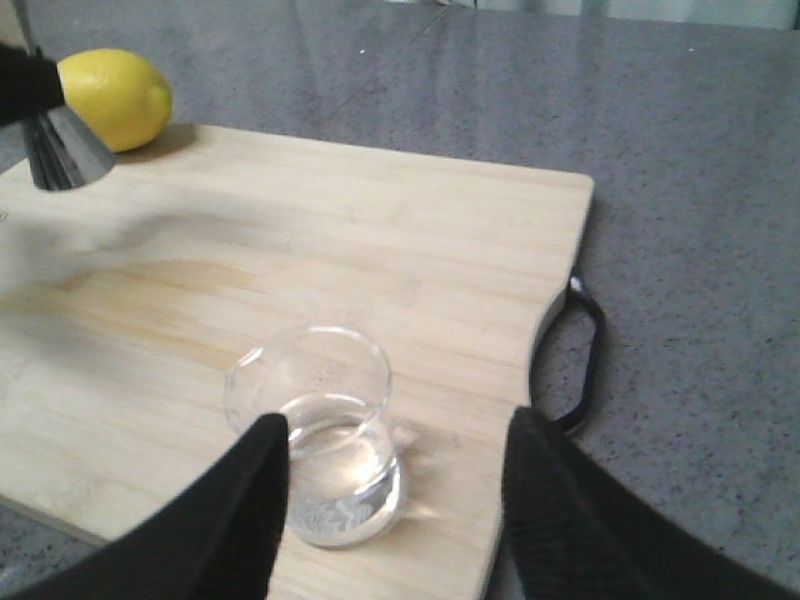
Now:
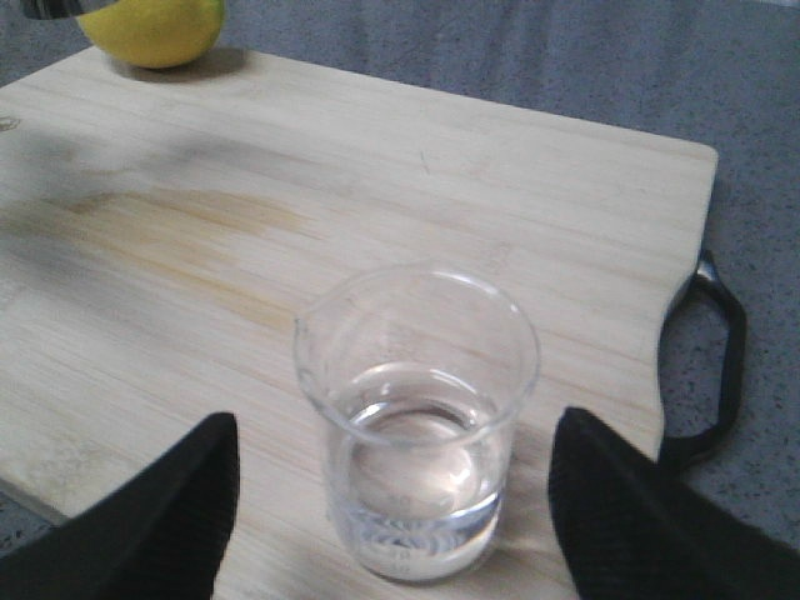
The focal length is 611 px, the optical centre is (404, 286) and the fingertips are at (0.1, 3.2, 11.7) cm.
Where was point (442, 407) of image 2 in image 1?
[349, 419]
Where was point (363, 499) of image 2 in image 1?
[299, 494]
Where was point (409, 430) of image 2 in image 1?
[327, 439]
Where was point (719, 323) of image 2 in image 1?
[590, 326]
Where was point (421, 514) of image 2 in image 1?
[338, 496]
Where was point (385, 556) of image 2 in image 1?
[316, 530]
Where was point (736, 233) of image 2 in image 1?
[613, 246]
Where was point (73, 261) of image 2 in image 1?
[65, 333]
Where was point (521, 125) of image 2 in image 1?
[432, 172]
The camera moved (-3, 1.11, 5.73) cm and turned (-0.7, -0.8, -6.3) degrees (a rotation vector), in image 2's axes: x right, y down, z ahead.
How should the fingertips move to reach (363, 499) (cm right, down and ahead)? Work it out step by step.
Match in image 1: (299, 494)
Lens distortion: small
Corrected for the turn = (299, 494) rotated by (0.7, 0.8, 6.3) degrees = (287, 473)
Parallax in x = 287 − 363 = -76 px
Pixels from centre = 287 − 404 = -117 px
Depth = (focal length × move right − pixels from centre × move ahead) / parallax = (611 × (-3) − (-117) × 5.73) / (-76) = (-1833 − (-670.41)) / (-76) = -1162.59 / (-76) = 15.3 cm
Right of the camera = (x − centre x) × depth / focal length = (363 − 404) × 15.3 / 611 = -1.0 cm
Down from the camera = (y − centre y) × depth / focal length = (499 − 286) × 15.3 / 611 = 5.3 cm
From the fingertips = (right, down, depth) − fingertips = (-1.0, 5.3, 15.3) − (0.1, 3.2, 11.7) = (-1.1, 2.1, 3.6) cm
Is that point where the fingertips would close? no
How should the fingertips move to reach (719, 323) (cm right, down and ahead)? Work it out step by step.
Match in image 1: (590, 326)
Lens distortion: small
Corrected for the turn = (590, 326) rotated by (0.7, 0.8, 6.3) degrees = (594, 339)
Parallax in x = 594 − 719 = -125 px
Pixels from centre = 594 − 404 = 190 px
Depth = (focal length × move right − pixels from centre × move ahead) / parallax = (611 × (-3) − 190 × 5.73) / (-125) = (-1833 − 1088.7) / (-125) = -2921.7 / (-125) = 23.4 cm
Right of the camera ≈ 11.9 cm
Down from the camera ≈ 1.4 cm
From the fingertips = (right, down, depth) − fingertips = (11.9, 1.4, 23.4) − (0.1, 3.2, 11.7) = (11.8, -1.8, 11.7) cm
Is that point where the fingertips would close? no
